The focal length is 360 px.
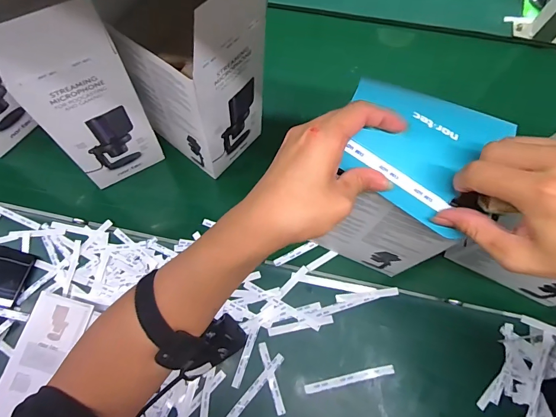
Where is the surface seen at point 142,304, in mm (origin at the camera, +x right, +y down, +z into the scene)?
(-117, 82, 294)

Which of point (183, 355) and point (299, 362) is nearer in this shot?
point (183, 355)

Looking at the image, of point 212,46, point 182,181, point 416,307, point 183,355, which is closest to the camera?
point 183,355

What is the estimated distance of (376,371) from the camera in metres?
0.48

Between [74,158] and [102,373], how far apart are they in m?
0.30

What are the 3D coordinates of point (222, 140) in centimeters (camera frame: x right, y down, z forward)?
(-7.9, -9.7, 49.7)

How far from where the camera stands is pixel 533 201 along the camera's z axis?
0.24m

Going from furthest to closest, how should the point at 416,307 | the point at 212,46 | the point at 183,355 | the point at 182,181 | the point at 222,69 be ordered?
the point at 182,181
the point at 416,307
the point at 222,69
the point at 212,46
the point at 183,355

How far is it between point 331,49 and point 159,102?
32.5 cm

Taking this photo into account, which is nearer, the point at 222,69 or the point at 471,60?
the point at 222,69

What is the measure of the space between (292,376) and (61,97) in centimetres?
44.0

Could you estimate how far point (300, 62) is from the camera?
2.013 feet

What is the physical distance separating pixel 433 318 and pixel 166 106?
1.516 ft

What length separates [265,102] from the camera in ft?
2.03

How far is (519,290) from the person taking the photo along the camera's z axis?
0.53 meters

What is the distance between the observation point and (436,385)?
479 millimetres

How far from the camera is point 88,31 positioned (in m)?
0.33

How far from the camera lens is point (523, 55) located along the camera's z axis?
28.42 inches

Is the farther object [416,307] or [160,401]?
[416,307]

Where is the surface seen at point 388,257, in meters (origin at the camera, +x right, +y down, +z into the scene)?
(0.138, 0.062, 0.468)

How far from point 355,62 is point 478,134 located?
384 millimetres

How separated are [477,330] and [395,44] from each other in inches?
19.26

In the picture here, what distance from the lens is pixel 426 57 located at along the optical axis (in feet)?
2.28
